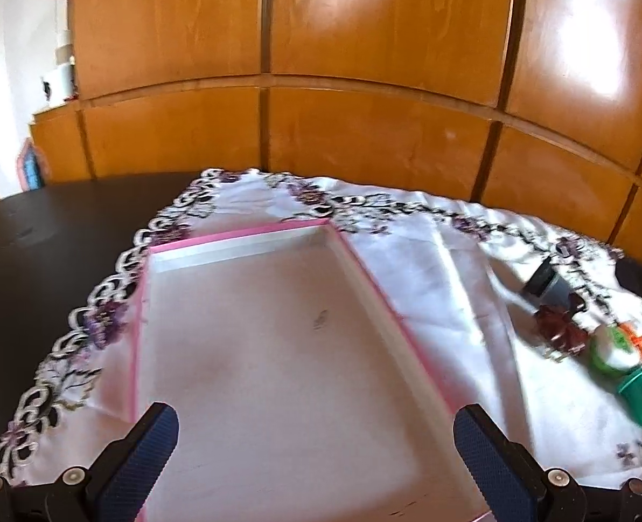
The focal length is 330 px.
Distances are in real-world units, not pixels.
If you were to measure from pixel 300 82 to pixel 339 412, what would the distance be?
466 mm

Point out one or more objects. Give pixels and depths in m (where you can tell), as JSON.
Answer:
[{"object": "grey jar", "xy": [546, 284], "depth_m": 0.298}, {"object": "white embroidered cloth", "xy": [430, 266], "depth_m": 0.344}, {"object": "shallow pink-edged box", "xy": [286, 363], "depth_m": 0.228}, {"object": "green cup", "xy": [640, 395]}, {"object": "white-and-green block", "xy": [611, 349]}]

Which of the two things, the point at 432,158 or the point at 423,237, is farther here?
the point at 432,158

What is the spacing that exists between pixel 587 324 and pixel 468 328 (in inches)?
7.67

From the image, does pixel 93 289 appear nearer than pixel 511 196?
Yes

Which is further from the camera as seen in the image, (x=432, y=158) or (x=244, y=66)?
(x=432, y=158)

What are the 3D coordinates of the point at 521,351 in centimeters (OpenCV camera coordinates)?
(18.6, 7.7, 25.8)

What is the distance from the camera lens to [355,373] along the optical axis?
22.4 centimetres

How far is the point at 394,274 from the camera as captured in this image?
1.071 ft

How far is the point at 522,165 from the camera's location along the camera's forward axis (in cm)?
49.8

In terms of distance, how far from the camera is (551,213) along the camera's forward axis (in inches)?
21.15

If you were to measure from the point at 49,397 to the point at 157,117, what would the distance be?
1.591 feet

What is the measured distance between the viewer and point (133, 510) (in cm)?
5.8

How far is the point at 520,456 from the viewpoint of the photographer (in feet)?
0.214

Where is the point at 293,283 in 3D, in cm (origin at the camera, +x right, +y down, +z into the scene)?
(-2.4, 2.0, 29.6)

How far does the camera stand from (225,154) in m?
0.541

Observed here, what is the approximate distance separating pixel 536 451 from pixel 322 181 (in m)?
0.441

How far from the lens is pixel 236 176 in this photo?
493mm
